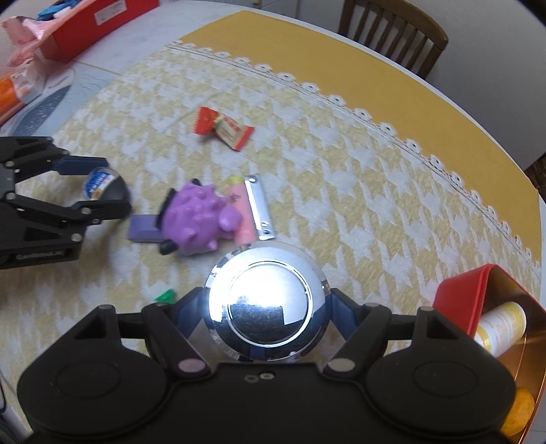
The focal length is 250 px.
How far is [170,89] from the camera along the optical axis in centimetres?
25.6

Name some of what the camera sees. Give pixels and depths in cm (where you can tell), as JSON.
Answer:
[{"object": "chrome dome", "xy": [264, 307], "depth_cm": 12.4}, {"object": "red tin", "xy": [478, 290], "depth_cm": 13.3}, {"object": "yellow-white bottle", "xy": [500, 328]}, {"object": "tabletop", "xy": [341, 191], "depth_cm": 21.7}]

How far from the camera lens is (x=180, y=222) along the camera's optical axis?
15.5cm

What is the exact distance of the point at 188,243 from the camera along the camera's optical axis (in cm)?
15.7

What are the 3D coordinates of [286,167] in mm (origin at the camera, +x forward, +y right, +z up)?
(222, 16, 58)

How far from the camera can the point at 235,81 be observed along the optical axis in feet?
0.863

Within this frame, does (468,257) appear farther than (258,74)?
No

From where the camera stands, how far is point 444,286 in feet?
0.601

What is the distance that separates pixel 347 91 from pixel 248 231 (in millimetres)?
225

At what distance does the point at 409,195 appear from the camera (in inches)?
8.71

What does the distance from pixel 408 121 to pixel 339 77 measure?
0.106 meters

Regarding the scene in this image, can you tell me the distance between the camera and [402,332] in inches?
3.01

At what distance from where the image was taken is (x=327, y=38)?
12.62 inches

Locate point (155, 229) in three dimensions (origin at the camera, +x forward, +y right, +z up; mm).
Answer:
(178, -84, 3)

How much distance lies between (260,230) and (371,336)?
0.445 ft

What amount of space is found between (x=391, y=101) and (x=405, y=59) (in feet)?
2.282

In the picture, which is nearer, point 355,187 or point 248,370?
point 248,370

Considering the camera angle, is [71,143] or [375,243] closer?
[375,243]
